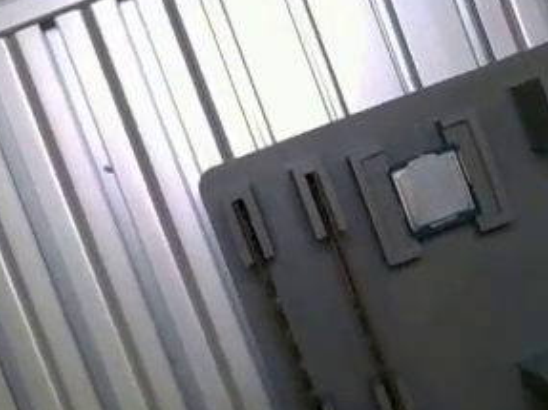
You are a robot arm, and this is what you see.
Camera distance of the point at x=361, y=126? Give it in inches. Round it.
15in
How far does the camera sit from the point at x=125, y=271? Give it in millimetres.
372mm
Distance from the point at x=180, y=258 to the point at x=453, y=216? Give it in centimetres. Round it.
13cm
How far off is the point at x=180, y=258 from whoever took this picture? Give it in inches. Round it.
15in
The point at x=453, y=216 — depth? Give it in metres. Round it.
0.36m
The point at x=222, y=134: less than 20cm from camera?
no
